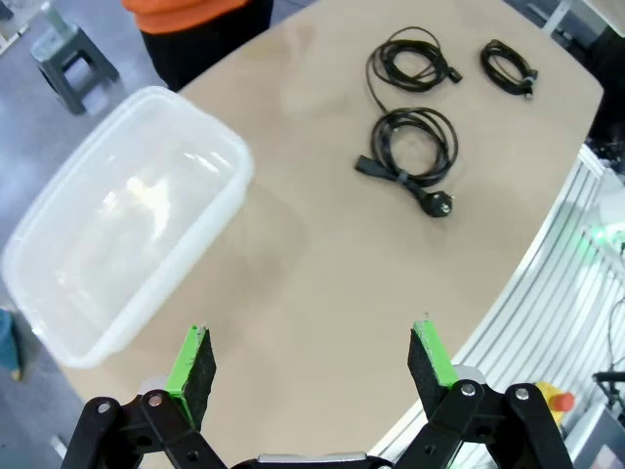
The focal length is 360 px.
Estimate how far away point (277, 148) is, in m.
0.516
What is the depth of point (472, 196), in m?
0.507
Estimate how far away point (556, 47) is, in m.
0.625
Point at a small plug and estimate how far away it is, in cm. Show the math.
Location: (437, 204)
Edges: (435, 191), (435, 217)
Span in pixels = 217 - 191 = 26 px
Real span ≈ 3.5 cm
Depth = focal length * real span / span in pixels = 360 * 3.5 / 26 = 48.5 cm
